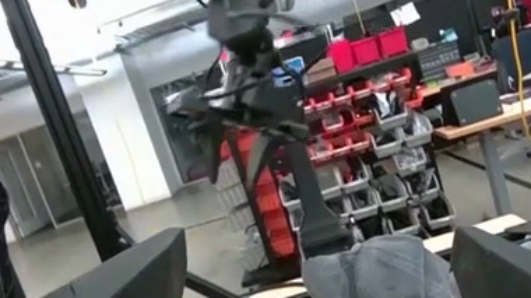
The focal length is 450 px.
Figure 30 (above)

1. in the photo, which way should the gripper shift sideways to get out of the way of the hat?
Left
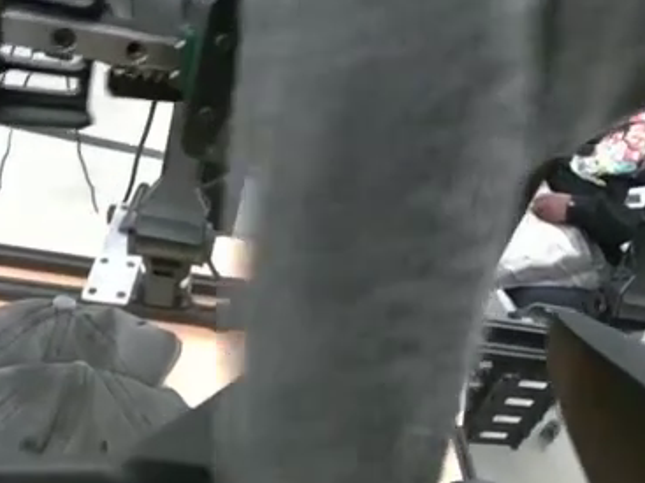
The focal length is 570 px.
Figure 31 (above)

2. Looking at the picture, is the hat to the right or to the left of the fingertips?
Left
